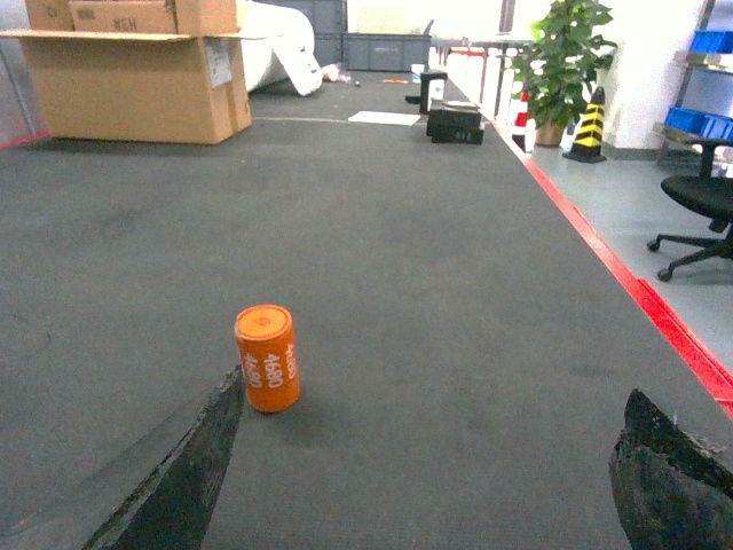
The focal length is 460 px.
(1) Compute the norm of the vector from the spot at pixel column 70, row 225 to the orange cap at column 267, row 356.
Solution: about 22 inches
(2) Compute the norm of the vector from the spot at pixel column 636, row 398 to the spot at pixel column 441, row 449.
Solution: about 11 inches
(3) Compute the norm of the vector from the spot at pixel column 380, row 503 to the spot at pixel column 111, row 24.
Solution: about 49 inches
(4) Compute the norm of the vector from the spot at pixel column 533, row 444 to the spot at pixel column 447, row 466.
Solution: about 3 inches
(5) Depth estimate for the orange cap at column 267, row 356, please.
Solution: about 14 inches
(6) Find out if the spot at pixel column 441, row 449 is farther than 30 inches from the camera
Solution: no
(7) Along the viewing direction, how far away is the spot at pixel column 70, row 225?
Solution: about 28 inches
